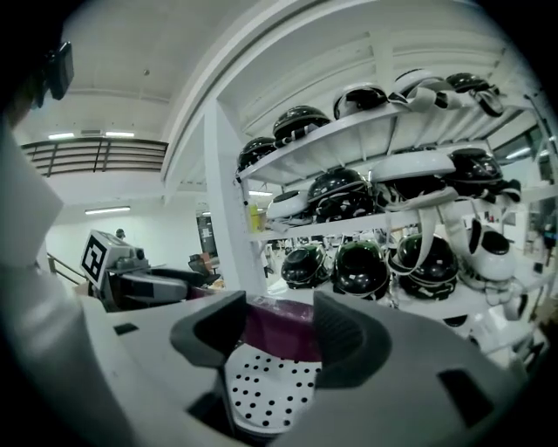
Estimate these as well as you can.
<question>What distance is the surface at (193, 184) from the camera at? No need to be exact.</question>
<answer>280 centimetres.</answer>
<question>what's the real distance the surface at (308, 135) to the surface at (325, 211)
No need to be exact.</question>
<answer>36 centimetres.</answer>
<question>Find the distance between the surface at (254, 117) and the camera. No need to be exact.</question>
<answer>140 centimetres.</answer>
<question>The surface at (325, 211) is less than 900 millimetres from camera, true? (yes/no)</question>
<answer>Yes.</answer>
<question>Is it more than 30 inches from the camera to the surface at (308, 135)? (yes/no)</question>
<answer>No.</answer>
